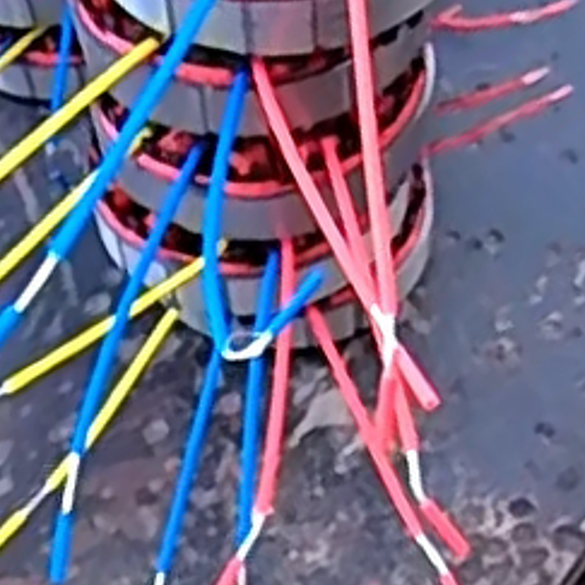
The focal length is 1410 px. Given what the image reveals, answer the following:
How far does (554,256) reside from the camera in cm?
43.0

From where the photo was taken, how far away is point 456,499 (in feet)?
1.269

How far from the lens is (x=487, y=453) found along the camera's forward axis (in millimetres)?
394

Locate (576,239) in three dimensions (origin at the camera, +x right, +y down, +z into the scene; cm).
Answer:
(8.6, -1.6, 43.3)

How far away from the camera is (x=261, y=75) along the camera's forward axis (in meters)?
0.304

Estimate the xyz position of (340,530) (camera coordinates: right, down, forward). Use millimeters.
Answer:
(13, 63, 382)

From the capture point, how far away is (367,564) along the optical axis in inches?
14.85

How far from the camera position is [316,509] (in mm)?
386

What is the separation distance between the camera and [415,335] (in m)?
0.418

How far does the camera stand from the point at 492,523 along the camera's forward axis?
381 millimetres

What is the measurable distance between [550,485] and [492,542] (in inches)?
0.92

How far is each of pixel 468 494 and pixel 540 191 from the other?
0.355 feet

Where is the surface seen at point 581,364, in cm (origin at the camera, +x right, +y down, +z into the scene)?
(8.2, 2.0, 40.8)

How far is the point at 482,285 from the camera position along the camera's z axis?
42.7 cm
